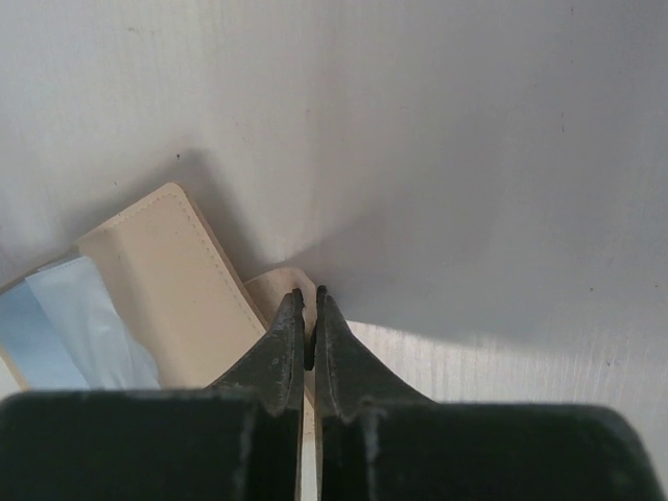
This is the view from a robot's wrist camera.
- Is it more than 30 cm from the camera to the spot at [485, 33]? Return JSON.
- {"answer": false}
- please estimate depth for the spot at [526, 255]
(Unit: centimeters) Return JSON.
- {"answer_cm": 12.3}
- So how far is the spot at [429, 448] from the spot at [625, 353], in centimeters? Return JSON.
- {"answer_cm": 11.9}
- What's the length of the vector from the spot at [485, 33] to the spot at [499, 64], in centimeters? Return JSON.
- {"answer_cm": 0.8}
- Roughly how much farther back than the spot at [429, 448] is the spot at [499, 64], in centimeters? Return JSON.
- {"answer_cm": 7.8}
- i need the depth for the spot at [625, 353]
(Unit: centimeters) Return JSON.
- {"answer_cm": 12.4}
